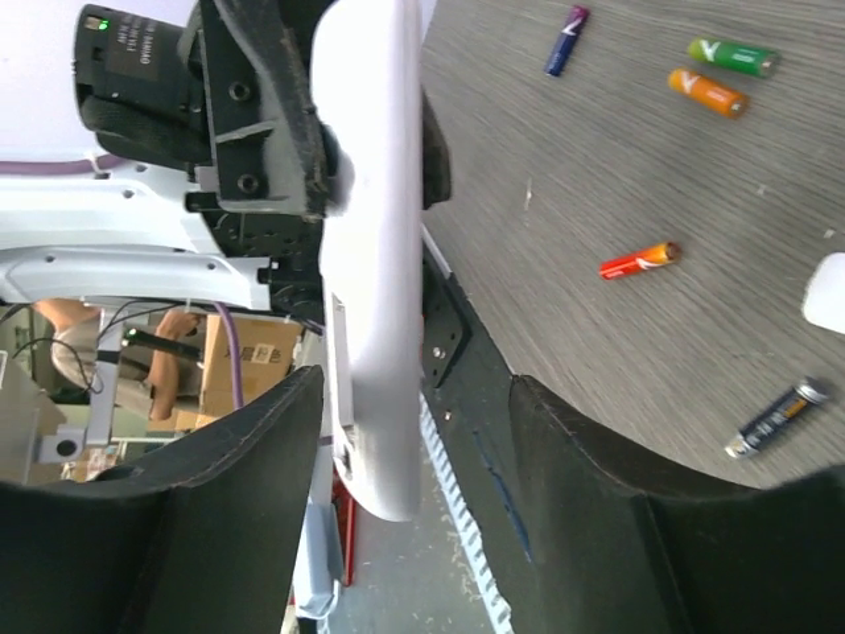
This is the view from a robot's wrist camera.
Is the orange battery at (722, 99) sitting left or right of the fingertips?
right
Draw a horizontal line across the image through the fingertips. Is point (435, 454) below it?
yes
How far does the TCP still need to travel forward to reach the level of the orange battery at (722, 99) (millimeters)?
135
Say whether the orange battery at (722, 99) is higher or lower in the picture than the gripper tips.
higher
